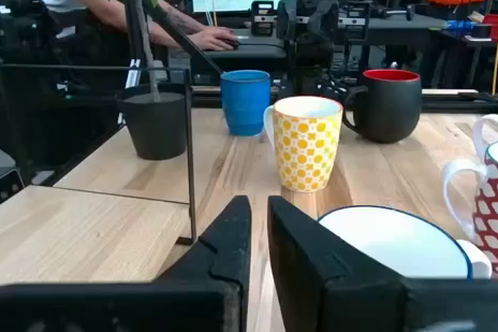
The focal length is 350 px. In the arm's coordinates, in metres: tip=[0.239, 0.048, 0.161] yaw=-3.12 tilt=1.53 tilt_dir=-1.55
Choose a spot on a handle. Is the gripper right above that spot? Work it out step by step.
Handle: pixel (493, 118)
Going straight down, the gripper lands: below the picture
Offset right in the picture ≈ 0.296 m
Offset up in the picture ≈ 0.295 m
Picture right, in the arm's axes = (cos(yaw), sin(yaw)) = (cos(-3.12), sin(-3.12)) = (-1.000, -0.022)
Picture up, in the arm's axes = (-sin(yaw), cos(yaw)) = (0.022, -1.000)
Move = offset right * picture right + offset up * picture up = 0.296 * (-1.000, -0.022) + 0.295 * (0.022, -1.000) = (-0.290, -0.302) m
New position = tip + move = (0.239, 0.048) + (-0.290, -0.302) = (-0.051, -0.254) m
Distance to move = sqrt((-0.290)^2 + (-0.302)^2) = 0.419 m
Lined up (within 0.02 m)? 0.419 >= 0.02, so no
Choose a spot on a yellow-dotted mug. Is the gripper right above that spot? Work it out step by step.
Yellow-dotted mug: pixel (302, 120)
Going straight down, the gripper lands: below the picture
Offset right in the picture ≈ 0.070 m
Offset up in the picture ≈ 0.287 m
Picture right, in the arm's axes = (cos(yaw), sin(yaw)) = (cos(-3.12), sin(-3.12)) = (-1.000, -0.022)
Picture up, in the arm's axes = (-sin(yaw), cos(yaw)) = (0.022, -1.000)
Move = offset right * picture right + offset up * picture up = 0.070 * (-1.000, -0.022) + 0.287 * (0.022, -1.000) = (-0.064, -0.289) m
New position = tip + move = (0.239, 0.048) + (-0.064, -0.289) = (0.175, -0.241) m
Distance to move = sqrt((-0.064)^2 + (-0.289)^2) = 0.296 m
Lined up (within 0.02 m)? 0.296 >= 0.02, so no
